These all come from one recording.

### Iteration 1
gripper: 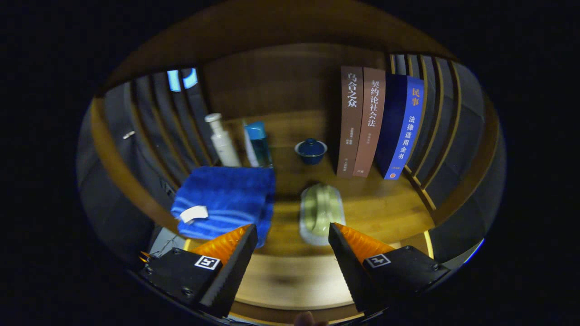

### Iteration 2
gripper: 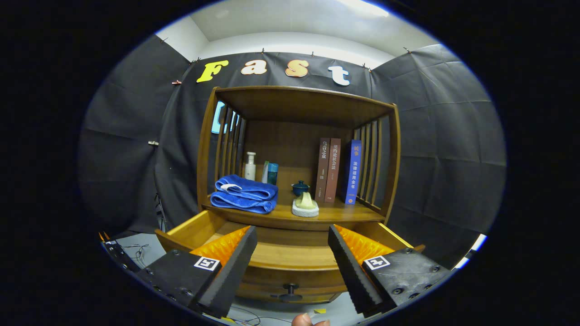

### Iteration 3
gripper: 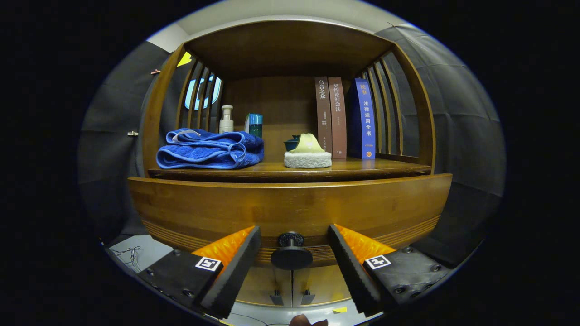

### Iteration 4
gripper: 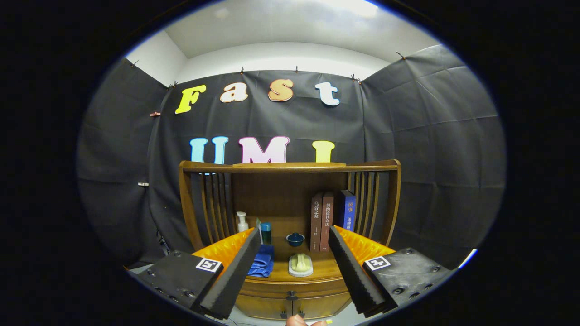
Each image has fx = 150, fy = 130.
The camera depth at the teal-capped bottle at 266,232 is 50.1 cm.
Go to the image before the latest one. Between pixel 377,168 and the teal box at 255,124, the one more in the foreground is pixel 377,168.
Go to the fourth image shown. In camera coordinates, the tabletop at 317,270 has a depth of 36.0 cm.
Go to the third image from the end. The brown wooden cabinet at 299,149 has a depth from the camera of 67.1 cm.
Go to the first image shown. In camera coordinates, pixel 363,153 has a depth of 27.2 cm.
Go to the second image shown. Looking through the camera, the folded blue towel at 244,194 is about 37.8 cm away.
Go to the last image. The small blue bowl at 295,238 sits 53.5 cm from the camera.
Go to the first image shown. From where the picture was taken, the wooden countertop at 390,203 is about 24.5 cm away.
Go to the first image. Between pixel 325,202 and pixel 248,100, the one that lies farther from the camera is pixel 248,100.
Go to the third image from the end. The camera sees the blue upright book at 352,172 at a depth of 50.1 cm.
